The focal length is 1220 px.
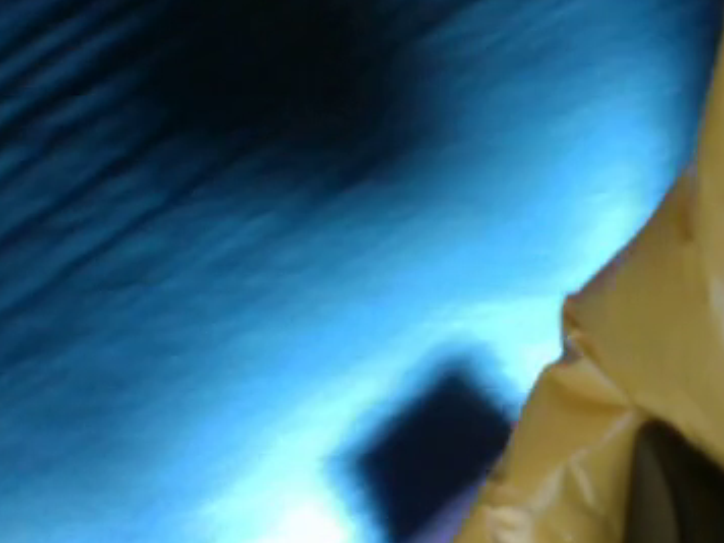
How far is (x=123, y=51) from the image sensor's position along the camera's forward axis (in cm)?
18.0

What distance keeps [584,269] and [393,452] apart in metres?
0.047

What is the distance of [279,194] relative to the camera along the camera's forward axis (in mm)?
196

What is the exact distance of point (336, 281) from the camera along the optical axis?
20.4 centimetres

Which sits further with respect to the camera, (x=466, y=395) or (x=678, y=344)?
(x=466, y=395)

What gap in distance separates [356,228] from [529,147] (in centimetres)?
3.3

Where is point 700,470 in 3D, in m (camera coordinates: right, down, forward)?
(0.027, 0.016, 0.102)

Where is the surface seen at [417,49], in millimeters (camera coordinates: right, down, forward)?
(9, -36, 196)

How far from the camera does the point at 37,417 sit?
0.194 meters

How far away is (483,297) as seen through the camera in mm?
214

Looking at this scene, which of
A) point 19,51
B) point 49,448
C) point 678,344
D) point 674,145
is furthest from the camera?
point 674,145

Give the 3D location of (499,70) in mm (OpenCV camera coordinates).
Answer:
(23, -33, 202)

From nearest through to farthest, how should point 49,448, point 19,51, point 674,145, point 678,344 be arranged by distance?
point 678,344 < point 19,51 < point 49,448 < point 674,145

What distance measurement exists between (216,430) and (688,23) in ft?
0.346

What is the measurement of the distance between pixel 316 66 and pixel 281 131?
0.012 meters

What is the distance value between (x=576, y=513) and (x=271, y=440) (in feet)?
0.331

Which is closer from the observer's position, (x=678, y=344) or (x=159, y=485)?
(x=678, y=344)

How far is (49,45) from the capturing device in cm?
17.6

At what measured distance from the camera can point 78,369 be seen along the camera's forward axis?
19.3 cm

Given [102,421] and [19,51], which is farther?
[102,421]

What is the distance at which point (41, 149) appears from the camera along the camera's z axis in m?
0.181

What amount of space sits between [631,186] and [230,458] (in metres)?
0.084

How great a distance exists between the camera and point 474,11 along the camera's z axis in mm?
197
